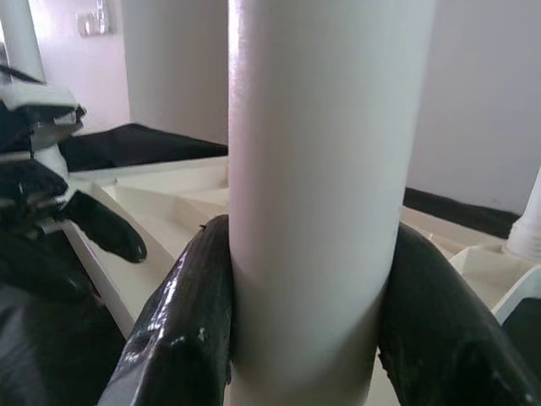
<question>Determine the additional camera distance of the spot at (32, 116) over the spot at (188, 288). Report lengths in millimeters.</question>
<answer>142</answer>
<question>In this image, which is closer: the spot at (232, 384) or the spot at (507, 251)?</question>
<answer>spot at (232, 384)</answer>
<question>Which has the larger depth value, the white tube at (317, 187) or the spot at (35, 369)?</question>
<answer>spot at (35, 369)</answer>
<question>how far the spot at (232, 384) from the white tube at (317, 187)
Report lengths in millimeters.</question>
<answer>54</answer>
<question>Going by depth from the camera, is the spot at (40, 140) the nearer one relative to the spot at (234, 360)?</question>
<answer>nope</answer>
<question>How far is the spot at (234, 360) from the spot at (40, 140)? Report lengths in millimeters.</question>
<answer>220</answer>
